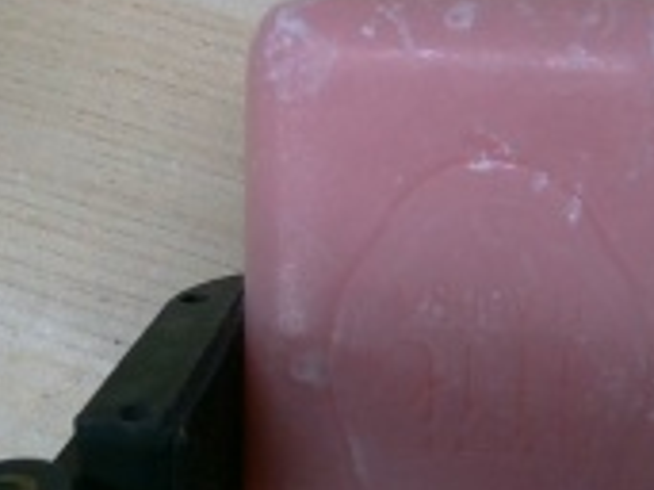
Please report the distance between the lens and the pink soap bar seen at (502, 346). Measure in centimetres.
8 centimetres
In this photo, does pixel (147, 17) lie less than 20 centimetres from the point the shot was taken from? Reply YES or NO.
YES
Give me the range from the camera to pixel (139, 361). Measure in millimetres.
80 millimetres
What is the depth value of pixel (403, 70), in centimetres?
8 centimetres
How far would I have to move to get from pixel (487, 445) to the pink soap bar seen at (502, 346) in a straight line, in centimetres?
1 centimetre
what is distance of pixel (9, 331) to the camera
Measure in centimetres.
12 centimetres
